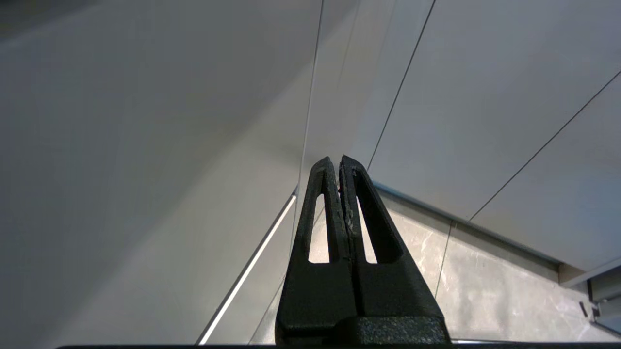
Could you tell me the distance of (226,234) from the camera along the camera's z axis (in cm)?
28.3

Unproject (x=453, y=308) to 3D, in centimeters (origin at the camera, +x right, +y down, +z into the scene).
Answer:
(39.5, 35.4, 85.7)

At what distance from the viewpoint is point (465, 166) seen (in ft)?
2.518

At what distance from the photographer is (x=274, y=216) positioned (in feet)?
1.330

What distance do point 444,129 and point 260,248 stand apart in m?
0.525

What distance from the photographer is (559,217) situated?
764mm

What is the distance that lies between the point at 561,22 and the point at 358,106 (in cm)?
34.6

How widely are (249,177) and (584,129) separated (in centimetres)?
66.1

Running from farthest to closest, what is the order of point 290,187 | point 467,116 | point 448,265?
point 448,265 → point 467,116 → point 290,187

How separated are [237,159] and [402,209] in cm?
85.3

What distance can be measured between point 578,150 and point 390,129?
0.379 m

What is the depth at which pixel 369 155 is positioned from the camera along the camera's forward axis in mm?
878

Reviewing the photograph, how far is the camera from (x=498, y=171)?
2.421 ft

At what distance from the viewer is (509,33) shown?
529mm

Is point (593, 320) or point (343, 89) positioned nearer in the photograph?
point (343, 89)

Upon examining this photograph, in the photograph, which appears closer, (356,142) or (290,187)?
(290,187)

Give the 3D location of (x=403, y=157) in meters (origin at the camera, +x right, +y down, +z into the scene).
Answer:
(0.248, -0.058, 0.829)

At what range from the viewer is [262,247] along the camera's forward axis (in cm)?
40.9

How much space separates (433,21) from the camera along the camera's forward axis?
56.2 centimetres

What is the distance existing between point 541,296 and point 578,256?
0.495 ft

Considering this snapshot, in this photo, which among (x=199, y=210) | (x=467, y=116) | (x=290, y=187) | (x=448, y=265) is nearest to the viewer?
(x=199, y=210)

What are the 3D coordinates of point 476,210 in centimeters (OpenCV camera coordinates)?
(46.1, 8.7, 86.2)

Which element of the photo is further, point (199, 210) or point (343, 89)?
point (343, 89)
